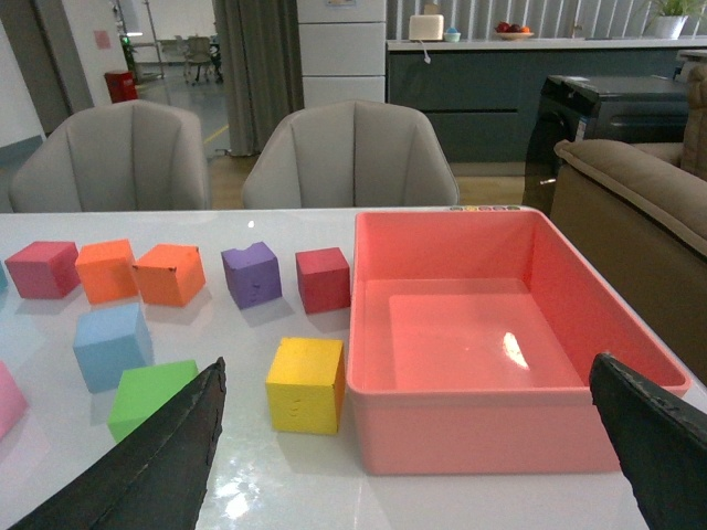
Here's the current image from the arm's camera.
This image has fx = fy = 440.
Question: How far left/right must the TCP travel to sit in line with the pink bin near x=474, y=442? Answer in cm.
Answer: 8.4 centimeters right

Question: How much more must the gripper move forward for its fingers to be level with the pink bin near x=474, y=442? Answer in cm.
Answer: Approx. 14.9 centimeters

